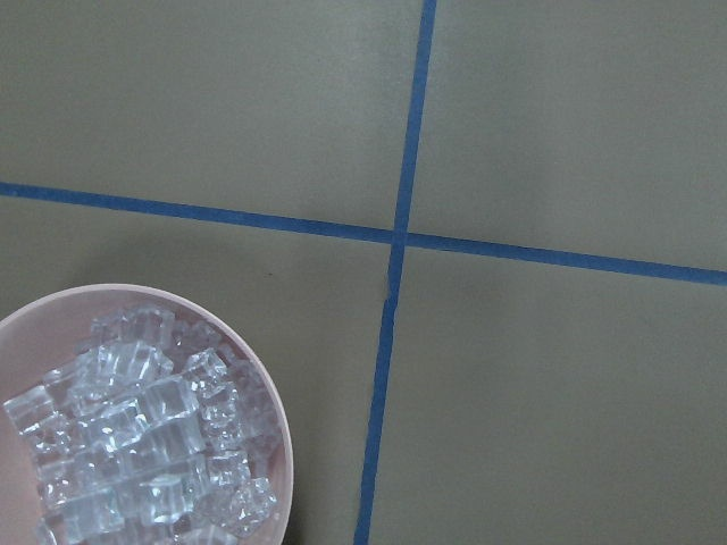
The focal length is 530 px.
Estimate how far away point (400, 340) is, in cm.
37.7
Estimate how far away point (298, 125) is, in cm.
39.3
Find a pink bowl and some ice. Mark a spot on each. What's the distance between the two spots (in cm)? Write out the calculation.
Pink bowl: at (41, 334), depth ≈ 31.3 cm
Ice: at (26, 409), depth ≈ 32.9 cm
Difference in the image plane ≈ 5.3 cm
Depth difference = 32.9 − 31.3 = 1.6 cm
Distance = √(difference in the image plane² + depth difference²) = √(5.3² + 1.6²) = 5.5 cm
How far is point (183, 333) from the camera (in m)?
0.333
